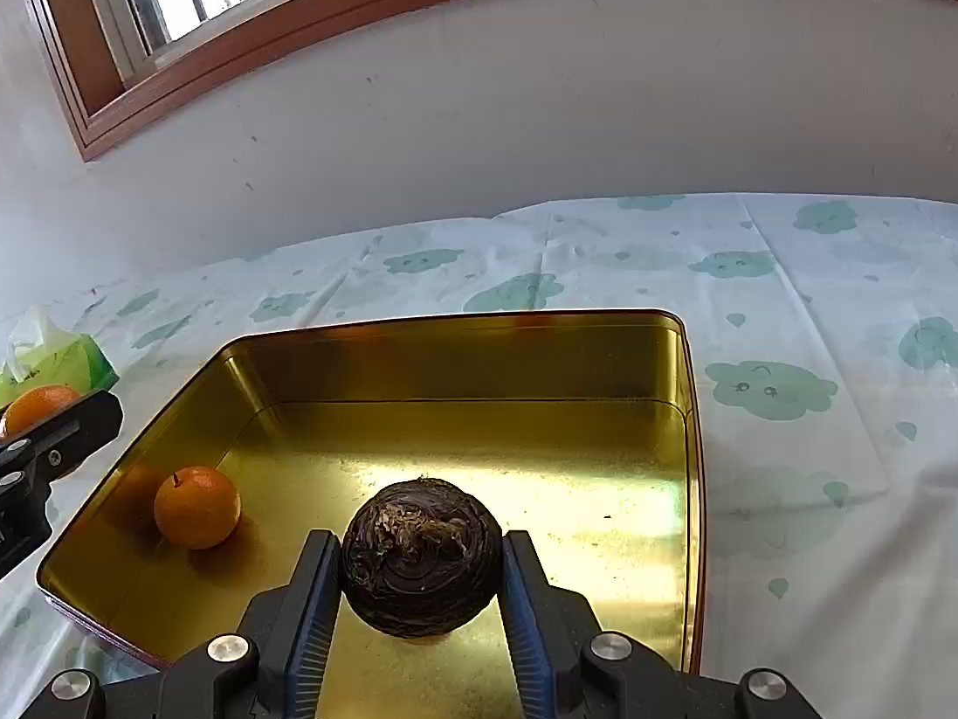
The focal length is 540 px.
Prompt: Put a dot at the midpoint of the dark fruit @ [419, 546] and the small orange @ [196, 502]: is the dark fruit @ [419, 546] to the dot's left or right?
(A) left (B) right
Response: B

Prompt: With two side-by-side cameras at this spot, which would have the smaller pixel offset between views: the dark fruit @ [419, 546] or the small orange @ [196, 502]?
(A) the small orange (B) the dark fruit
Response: A

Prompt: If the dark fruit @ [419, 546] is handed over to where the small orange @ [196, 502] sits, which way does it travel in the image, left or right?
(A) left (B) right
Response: A

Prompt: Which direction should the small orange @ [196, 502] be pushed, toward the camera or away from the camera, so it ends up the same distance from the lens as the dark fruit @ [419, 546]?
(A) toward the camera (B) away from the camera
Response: A

